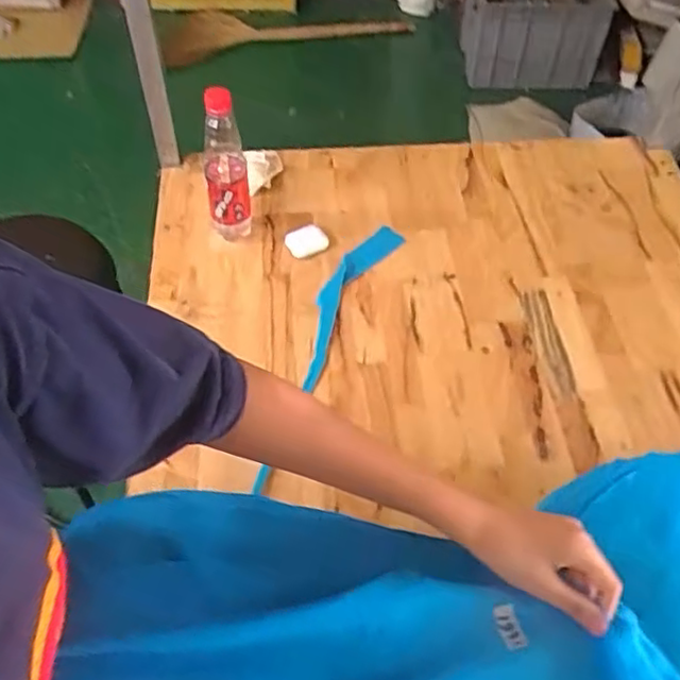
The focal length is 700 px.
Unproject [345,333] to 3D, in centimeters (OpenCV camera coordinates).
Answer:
(0.7, -0.9, 89.3)

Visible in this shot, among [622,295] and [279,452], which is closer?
[279,452]

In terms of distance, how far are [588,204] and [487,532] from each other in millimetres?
687

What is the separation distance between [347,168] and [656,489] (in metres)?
0.658

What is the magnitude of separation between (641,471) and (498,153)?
60.5 centimetres

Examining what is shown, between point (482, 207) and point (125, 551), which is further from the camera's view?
point (482, 207)

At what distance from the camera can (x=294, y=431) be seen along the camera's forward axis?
52.7 cm

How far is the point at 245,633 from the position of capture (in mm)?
514

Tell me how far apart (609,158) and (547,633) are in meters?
0.831

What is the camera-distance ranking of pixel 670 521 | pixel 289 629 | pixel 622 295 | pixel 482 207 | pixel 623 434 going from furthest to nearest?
pixel 482 207 → pixel 622 295 → pixel 623 434 → pixel 670 521 → pixel 289 629

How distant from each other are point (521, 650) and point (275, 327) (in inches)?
19.73

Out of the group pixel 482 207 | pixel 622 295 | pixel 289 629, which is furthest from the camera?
pixel 482 207

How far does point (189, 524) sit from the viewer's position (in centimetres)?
58.3

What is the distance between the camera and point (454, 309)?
2.975ft

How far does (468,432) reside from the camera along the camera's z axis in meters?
0.812

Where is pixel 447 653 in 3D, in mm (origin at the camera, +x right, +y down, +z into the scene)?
(78, 227, 506)

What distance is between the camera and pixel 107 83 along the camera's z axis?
999 millimetres

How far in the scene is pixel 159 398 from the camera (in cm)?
43.9

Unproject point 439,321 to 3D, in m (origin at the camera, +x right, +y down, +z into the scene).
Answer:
(0.127, -0.024, 0.893)

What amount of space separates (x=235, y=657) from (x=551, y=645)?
0.233 metres

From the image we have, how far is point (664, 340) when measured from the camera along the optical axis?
88.6cm

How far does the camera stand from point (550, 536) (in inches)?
21.07
